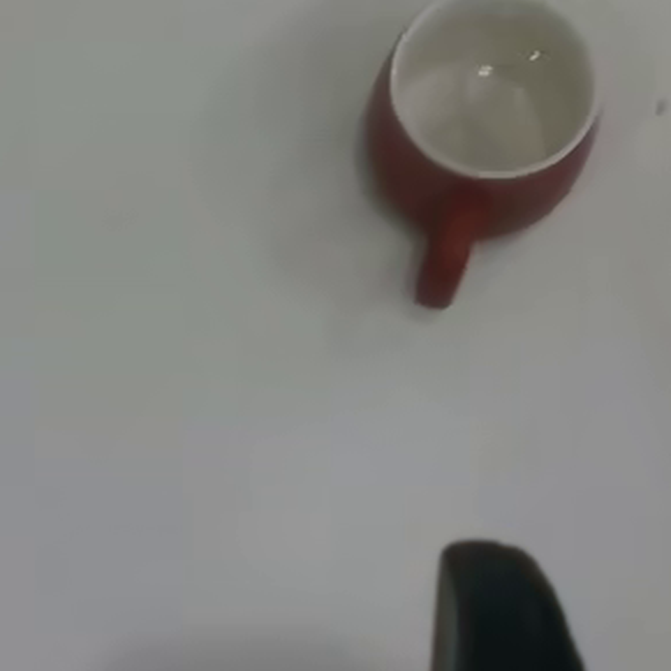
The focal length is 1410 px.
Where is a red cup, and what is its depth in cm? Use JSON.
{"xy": [484, 109], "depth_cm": 60.6}
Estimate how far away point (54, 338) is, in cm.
64.0
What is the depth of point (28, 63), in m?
0.67
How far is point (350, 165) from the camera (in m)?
0.65
